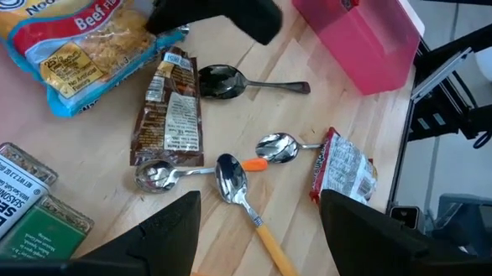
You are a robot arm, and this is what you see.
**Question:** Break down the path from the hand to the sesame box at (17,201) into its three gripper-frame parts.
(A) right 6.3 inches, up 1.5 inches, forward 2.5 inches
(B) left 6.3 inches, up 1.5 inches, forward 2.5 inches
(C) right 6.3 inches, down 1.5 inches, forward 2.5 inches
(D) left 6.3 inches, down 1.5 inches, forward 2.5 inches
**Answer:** (D)

